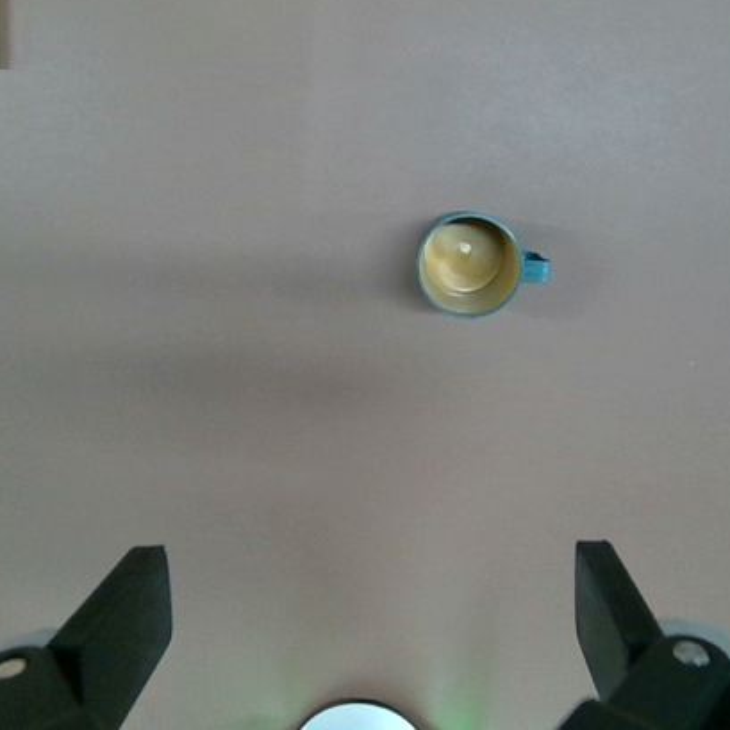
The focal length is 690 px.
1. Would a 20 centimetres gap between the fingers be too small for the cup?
no
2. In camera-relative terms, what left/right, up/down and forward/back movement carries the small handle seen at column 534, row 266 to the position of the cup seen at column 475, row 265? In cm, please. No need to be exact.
5 to the left, 0 up and 2 forward
